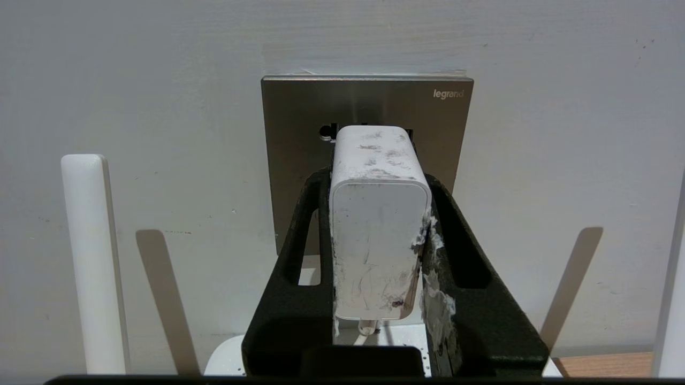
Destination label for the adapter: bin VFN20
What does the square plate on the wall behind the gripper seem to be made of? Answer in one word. Metal
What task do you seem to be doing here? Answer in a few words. Plugging in or unplugging an adapter
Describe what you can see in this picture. Black gripper jaws are around a scuffed white adapter in front of a metallic Legrand socket plate on a pale wall, with white upright rods on both sides.
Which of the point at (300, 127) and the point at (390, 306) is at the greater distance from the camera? point at (300, 127)
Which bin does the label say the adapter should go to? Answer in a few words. Bin VFN20
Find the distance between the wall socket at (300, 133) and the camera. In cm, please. 13.9
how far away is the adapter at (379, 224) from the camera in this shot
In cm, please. 8.9
